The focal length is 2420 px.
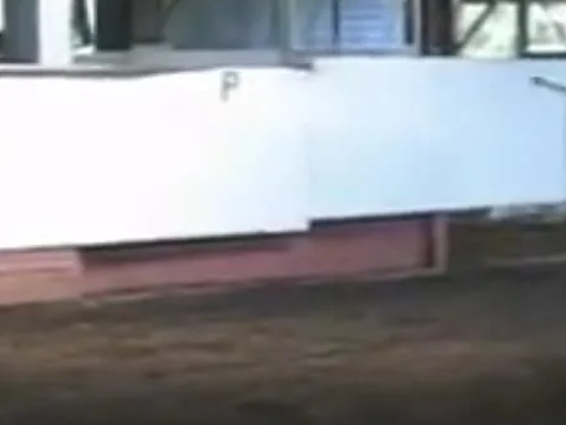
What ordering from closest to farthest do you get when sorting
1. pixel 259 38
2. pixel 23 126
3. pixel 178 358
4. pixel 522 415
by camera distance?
pixel 522 415 → pixel 178 358 → pixel 23 126 → pixel 259 38

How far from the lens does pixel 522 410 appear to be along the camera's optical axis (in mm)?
7583

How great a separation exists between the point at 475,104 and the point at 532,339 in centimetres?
398

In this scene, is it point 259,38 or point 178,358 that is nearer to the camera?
point 178,358

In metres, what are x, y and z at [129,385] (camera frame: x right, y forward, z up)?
(-0.53, 8.38, -0.59)

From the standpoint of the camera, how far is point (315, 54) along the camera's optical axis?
1470 centimetres

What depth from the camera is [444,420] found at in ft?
24.2

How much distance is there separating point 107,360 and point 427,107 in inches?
178

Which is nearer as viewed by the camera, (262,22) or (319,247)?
(319,247)

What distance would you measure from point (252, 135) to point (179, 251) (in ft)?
2.26

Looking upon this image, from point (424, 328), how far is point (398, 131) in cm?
290

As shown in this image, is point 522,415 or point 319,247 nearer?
point 522,415

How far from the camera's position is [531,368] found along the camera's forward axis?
28.7ft

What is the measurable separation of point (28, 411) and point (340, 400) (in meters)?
1.00

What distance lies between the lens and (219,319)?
1072cm

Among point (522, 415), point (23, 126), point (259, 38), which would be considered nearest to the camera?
point (522, 415)

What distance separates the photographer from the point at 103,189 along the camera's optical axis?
11.5 meters

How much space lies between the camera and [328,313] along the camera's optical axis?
1092 cm

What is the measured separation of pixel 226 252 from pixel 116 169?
1.05 metres

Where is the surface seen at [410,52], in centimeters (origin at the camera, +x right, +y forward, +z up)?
(94, 1790, 118)

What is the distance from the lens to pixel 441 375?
8.56 metres

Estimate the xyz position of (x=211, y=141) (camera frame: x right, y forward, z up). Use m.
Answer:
(-0.35, 12.05, 0.35)

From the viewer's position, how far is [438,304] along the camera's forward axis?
11369mm
